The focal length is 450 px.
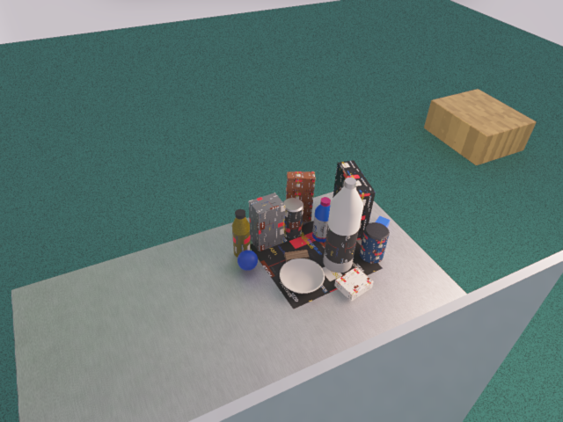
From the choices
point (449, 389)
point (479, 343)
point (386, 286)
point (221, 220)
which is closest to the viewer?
point (479, 343)

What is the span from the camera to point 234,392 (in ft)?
3.422

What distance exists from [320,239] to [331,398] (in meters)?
0.647

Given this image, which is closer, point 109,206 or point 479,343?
point 479,343

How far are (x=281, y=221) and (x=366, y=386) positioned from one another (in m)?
0.595

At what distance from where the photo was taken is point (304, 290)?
1.269 metres

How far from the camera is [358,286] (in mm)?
1257

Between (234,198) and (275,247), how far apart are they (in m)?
1.452

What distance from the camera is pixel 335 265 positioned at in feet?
4.293

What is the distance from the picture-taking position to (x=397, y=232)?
1.468 meters

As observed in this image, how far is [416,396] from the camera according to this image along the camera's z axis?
3.494 ft

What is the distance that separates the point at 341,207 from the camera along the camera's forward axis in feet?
3.854

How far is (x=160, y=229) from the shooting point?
257.8cm

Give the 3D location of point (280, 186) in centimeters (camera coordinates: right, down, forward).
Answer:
(-0.9, -15.8, 291.2)

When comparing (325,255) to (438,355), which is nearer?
(438,355)

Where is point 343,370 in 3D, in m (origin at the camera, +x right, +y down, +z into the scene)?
(0.107, 0.276, 0.769)

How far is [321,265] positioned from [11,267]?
1.828 meters
